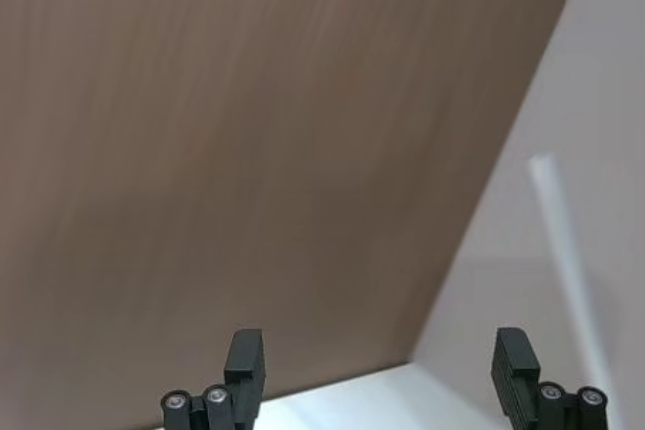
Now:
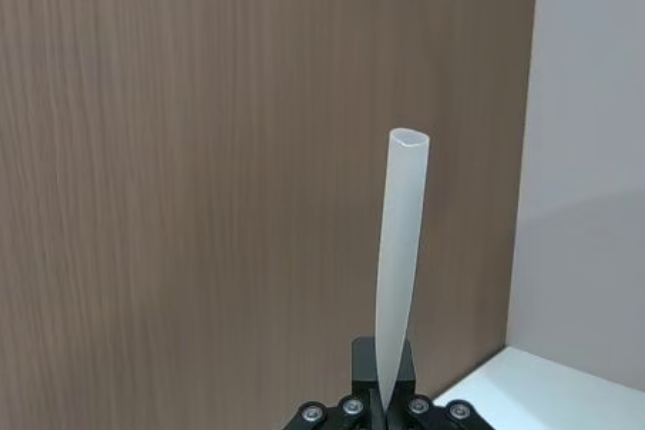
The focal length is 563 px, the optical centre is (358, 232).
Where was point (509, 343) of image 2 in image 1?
[411, 361]
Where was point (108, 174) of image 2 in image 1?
[169, 75]
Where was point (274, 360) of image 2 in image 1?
[227, 290]
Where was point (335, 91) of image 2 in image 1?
[356, 85]
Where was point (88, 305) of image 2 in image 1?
[111, 176]
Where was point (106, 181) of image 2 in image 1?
[165, 80]
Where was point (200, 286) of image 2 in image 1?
[197, 199]
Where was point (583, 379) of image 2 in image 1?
[466, 409]
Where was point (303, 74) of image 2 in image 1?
[339, 61]
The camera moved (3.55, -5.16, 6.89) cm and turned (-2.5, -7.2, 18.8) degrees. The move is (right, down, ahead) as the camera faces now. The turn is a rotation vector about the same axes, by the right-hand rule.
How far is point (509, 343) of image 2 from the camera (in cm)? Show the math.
Same point in image 1: (411, 361)
Lens distortion: small
Without the rotation = (411, 361) rotated by (2.5, 7.2, -18.8) degrees = (517, 303)
Disparity in y = 303 - 343 = -40 px
Pixels from centre = 303 - 232 = 71 px
Depth = (focal length * move down - pixels from centre * move ahead) / disparity = (563 * (-5.16) - 71 * 6.89) / (-40) = (-2905.08 - 489.19) / (-40) = -3394.27 / (-40) = 84.9 cm
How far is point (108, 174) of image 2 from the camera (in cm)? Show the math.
Same point in image 1: (169, 75)
Lens distortion: small
Without the rotation = (169, 75) rotated by (2.5, 7.2, -18.8) degrees = (200, 112)
Disparity in x = 200 - 108 = 92 px
Pixels from centre = 200 - 358 = -158 px
Depth = (focal length * move right - pixels from centre * move ahead) / disparity = (563 * 3.55 - (-158) * 6.89) / 92 = (1998.65 - (-1088.62)) / 92 = 3087.27 / 92 = 33.6 cm
